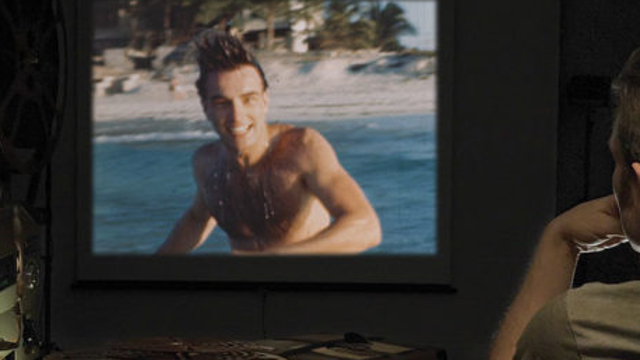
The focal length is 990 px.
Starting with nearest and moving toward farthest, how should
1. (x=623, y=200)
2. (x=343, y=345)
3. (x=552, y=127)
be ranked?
1. (x=623, y=200)
2. (x=343, y=345)
3. (x=552, y=127)

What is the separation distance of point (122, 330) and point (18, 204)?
8.26 ft

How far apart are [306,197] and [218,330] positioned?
66 centimetres

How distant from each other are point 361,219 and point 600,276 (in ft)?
3.25

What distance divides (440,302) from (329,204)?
0.62 m

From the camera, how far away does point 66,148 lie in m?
4.12

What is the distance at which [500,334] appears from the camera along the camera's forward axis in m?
1.33

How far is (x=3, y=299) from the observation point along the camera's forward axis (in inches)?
59.1

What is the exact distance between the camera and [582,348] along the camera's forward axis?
105 cm

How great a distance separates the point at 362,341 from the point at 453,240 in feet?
7.77

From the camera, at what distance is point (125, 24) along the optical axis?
413 cm

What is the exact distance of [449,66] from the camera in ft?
13.1

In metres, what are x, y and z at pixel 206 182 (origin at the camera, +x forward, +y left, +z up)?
(4.15, 0.48, -0.01)

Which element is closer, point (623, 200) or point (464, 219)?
point (623, 200)

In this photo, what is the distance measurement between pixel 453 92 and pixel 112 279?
160 centimetres

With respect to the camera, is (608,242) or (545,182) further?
(545,182)

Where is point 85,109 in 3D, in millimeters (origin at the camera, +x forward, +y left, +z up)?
(4126, 967, 290)

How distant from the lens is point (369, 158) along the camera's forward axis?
4098 millimetres

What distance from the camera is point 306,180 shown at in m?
4.14

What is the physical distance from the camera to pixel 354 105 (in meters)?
4.11

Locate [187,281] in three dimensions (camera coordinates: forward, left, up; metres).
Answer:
(4.10, 0.55, -0.42)

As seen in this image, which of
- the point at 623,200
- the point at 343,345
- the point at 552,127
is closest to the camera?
the point at 623,200
